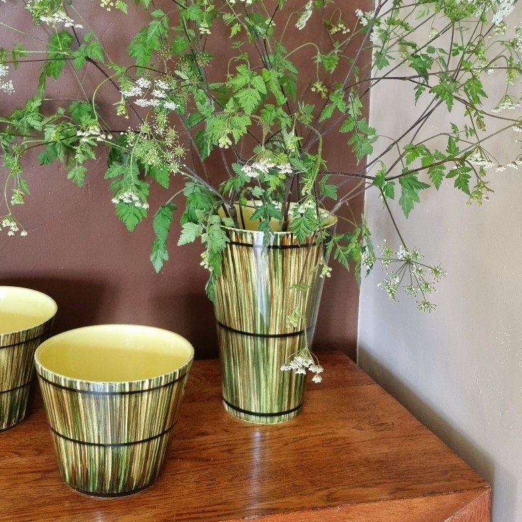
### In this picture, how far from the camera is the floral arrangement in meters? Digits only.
1.28

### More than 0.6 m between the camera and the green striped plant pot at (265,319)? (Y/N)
Y

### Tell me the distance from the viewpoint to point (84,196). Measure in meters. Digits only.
1.51

